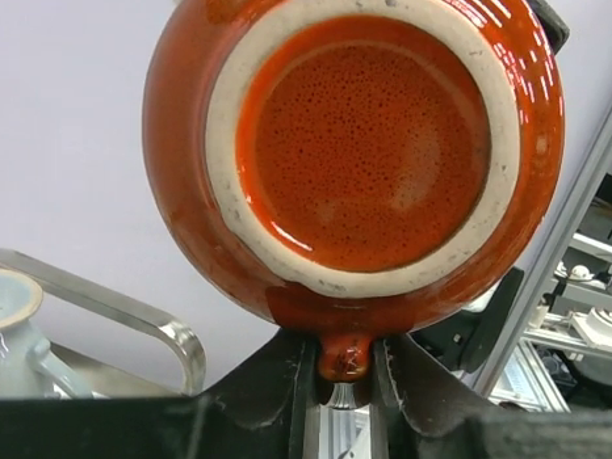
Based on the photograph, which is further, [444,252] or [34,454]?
[444,252]

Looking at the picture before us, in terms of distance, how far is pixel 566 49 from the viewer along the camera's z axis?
673mm

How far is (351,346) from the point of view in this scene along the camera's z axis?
0.344 ft

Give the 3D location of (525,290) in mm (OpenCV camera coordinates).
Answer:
(361, 100, 814)

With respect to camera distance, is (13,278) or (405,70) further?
(13,278)

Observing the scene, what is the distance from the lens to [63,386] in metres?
0.323

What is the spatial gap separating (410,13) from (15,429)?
0.250 ft

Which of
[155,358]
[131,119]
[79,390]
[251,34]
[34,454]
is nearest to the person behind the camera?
[34,454]

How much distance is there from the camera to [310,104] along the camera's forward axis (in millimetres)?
89

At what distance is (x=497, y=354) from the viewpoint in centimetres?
86.9

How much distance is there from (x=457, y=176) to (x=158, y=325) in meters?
0.303

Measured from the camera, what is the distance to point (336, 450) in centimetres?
82.2

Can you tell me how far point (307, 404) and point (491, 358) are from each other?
87.6 cm

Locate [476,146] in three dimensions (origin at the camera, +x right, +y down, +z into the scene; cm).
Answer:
(3.0, -1.5, 9.0)

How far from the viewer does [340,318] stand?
0.103 meters

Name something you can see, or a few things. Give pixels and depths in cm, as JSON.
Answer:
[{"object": "rack", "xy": [112, 312], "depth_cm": 36.1}]

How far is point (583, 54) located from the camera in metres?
0.675

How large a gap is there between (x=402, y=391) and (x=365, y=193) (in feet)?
0.115
